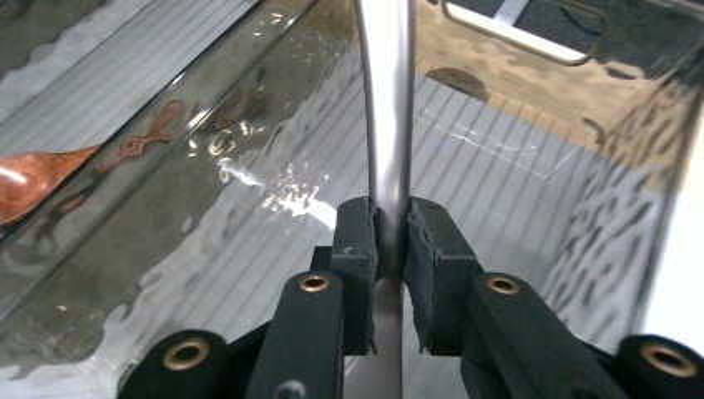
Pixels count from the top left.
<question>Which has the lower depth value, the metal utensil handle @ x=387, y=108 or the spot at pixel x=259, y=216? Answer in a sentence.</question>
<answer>That's the metal utensil handle @ x=387, y=108.</answer>
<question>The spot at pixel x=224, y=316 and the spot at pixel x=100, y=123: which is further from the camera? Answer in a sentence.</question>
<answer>The spot at pixel x=100, y=123 is the more distant one.</answer>
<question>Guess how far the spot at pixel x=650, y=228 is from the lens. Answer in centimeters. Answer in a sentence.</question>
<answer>Its depth is about 11.7 centimeters.</answer>
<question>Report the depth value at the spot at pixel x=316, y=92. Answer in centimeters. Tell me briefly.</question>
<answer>19.9 centimeters from the camera.</answer>
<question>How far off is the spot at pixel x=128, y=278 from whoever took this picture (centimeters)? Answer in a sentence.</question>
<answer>It's roughly 14.0 centimeters from the lens.</answer>
